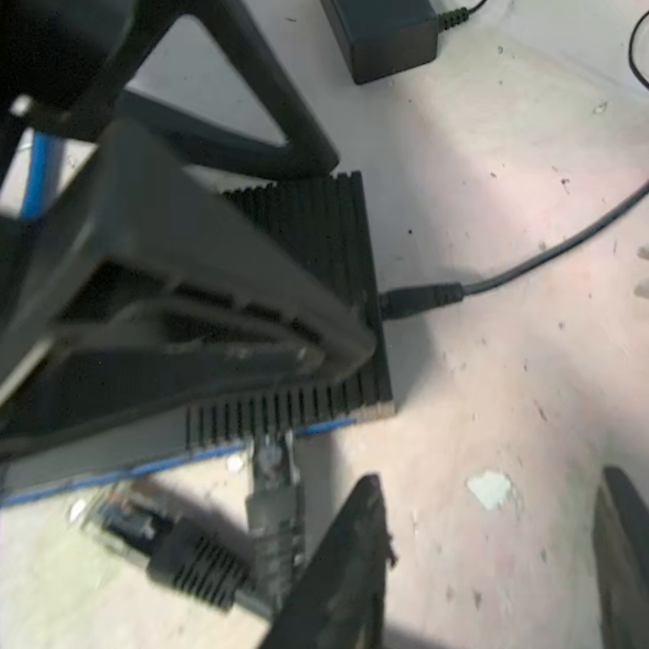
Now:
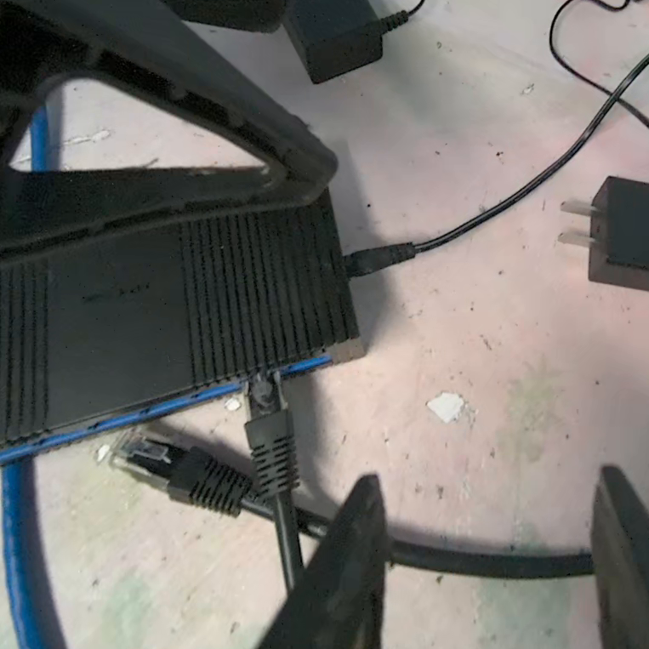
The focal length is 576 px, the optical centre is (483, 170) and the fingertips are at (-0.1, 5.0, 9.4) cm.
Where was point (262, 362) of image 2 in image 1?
[272, 423]
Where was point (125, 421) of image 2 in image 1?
[105, 478]
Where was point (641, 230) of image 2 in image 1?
out of view
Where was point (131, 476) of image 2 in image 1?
[105, 549]
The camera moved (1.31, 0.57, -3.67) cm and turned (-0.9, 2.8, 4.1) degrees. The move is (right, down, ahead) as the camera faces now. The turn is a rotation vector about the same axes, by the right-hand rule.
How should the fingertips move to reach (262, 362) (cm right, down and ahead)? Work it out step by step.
Match in image 1: (272, 423)
Lens distortion: small
Corrected for the turn = (272, 423) rotated by (0.9, -2.8, -4.1) degrees = (260, 432)
Parallax in y = 432 - 362 = 70 px
Pixels from centre = 432 - 170 = 262 px
Depth = (focal length * move down - pixels from centre * move ahead) / parallax = (576 * 0.57 - 262 * (-3.67)) / 70 = (328.32 - (-961.54)) / 70 = 1289.86 / 70 = 18.4 cm
Right of the camera ≈ -7.1 cm
Down from the camera ≈ 5.7 cm
From the fingertips = (right, down, depth) - fingertips = (-7.1, 5.7, 18.4) - (-0.1, 5.0, 9.4) = (-7.0, 0.7, 9.0) cm
Between the fingers? no
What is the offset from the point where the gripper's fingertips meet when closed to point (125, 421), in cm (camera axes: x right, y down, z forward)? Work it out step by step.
Match in image 1: (105, 478)
Lens distortion: small
Corrected for the turn = (105, 478) rotated by (0.9, -2.8, -4.1) degrees = (91, 504)
Parallax in y = 504 - 421 = 83 px
Pixels from centre = 504 - 170 = 334 px
Depth = (focal length * move down - pixels from centre * move ahead) / parallax = (576 * 0.57 - 334 * (-3.67)) / 83 = (328.32 - (-1225.78)) / 83 = 1554.1 / 83 = 18.7 cm
Right of the camera ≈ -11.7 cm
Down from the camera ≈ 7.7 cm
From the fingertips = (right, down, depth) - fingertips = (-11.7, 7.7, 18.7) - (-0.1, 5.0, 9.4) = (-11.6, 2.7, 9.3) cm
Between the fingers? no
